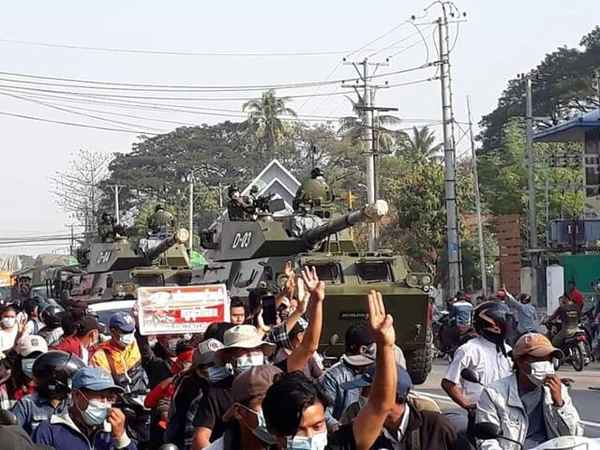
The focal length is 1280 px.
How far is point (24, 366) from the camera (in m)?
7.641
